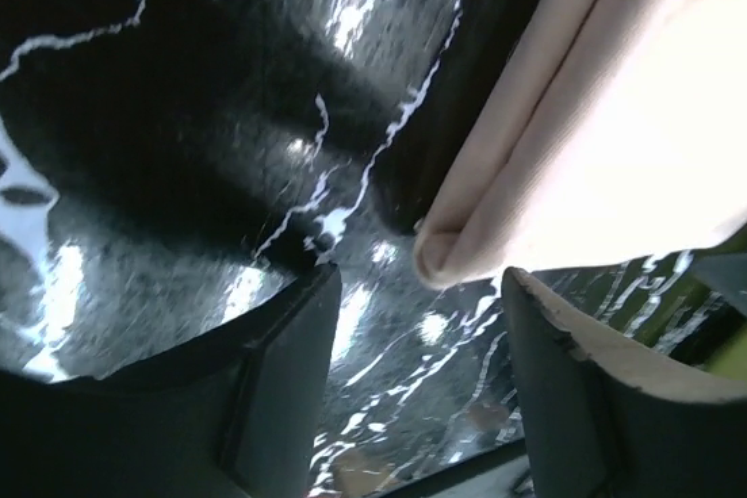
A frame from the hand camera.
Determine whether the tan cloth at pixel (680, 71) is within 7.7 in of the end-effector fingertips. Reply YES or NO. YES.
